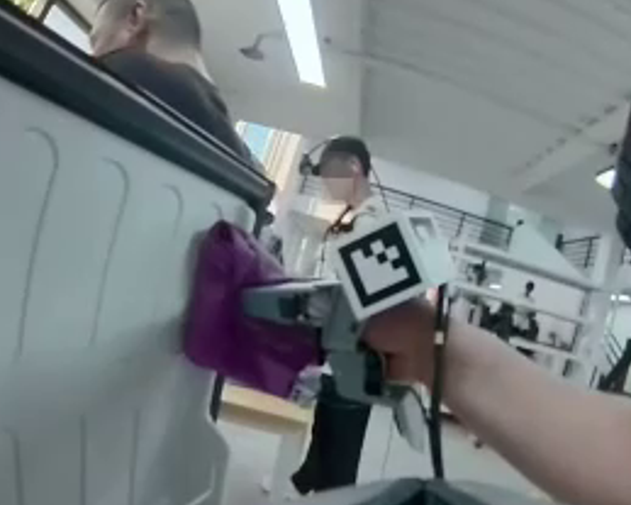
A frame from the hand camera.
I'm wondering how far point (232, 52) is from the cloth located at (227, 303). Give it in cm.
Roughly 352.9 centimeters.
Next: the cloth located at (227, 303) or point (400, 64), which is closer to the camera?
The cloth located at (227, 303).
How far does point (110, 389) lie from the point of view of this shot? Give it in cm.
Roughly 25.8 centimeters.
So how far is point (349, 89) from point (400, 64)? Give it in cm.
Roughly 61.8 centimeters.
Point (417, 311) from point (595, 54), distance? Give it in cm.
Roughly 234.4 centimeters.
